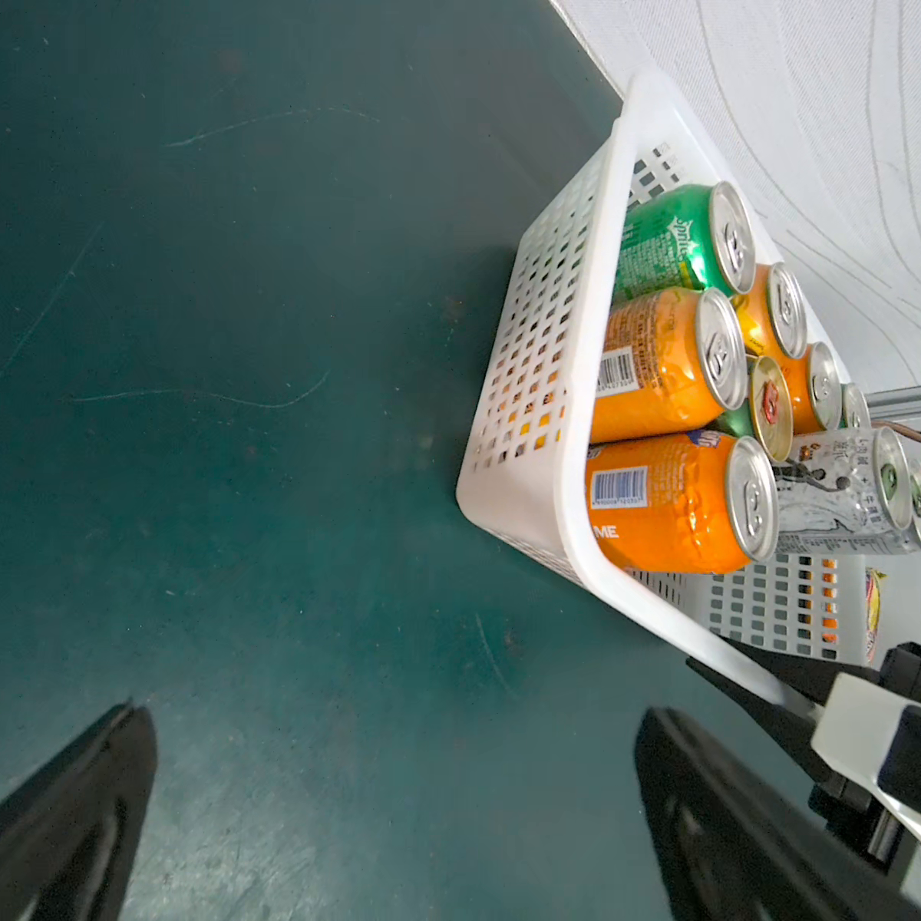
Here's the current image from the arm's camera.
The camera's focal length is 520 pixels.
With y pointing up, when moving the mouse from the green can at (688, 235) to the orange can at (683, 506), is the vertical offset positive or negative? Negative
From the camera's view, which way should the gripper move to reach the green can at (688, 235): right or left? Right
